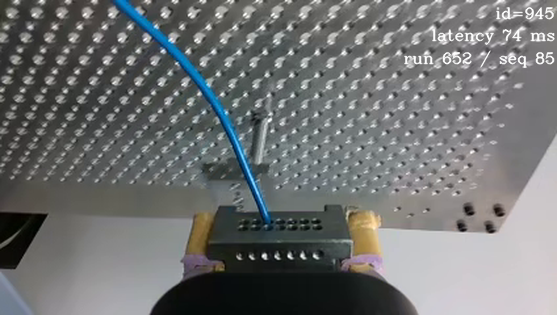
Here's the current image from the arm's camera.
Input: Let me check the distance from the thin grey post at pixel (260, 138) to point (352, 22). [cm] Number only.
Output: 12.1
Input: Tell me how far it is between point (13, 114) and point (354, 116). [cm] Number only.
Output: 31.7
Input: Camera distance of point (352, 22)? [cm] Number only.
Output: 28.5
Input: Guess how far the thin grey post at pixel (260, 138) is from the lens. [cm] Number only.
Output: 34.7
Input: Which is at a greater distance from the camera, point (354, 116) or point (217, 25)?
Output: point (354, 116)
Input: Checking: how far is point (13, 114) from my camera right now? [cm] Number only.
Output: 37.4
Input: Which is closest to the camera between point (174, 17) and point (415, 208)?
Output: point (174, 17)
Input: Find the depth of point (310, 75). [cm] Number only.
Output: 31.8
